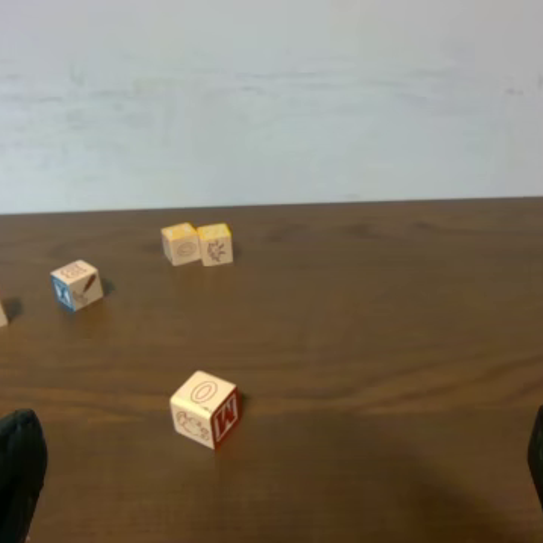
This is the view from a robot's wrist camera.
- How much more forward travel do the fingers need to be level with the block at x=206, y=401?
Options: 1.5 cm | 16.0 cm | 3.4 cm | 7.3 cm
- 16.0 cm
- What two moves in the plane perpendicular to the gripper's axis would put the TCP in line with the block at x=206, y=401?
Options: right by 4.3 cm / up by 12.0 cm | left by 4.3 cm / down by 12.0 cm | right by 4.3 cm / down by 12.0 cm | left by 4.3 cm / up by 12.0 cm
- left by 4.3 cm / down by 12.0 cm
